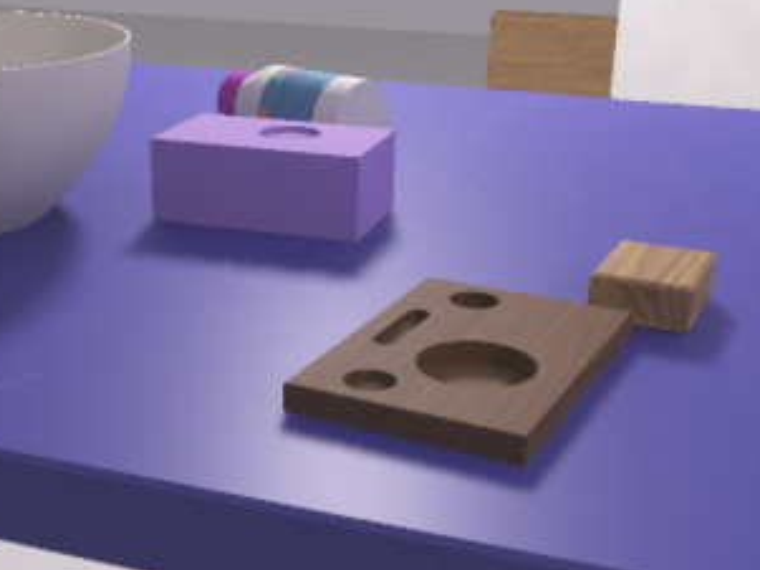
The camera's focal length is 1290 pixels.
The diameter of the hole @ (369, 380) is 16 mm.
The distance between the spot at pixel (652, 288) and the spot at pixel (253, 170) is 177 mm.
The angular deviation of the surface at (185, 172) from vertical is 0°.
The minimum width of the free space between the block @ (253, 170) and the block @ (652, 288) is 106 mm.
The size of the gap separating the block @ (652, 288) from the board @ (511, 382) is 8 mm.
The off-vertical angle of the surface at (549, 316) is 90°.
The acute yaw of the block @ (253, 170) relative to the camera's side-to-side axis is 17°.
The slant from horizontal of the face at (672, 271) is 1°.
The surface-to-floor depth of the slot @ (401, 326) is 4 mm.
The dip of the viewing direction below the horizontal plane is 19°.
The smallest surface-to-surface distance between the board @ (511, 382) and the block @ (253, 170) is 72 mm.
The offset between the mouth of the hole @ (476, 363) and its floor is 8 mm.
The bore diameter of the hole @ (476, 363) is 37 mm.
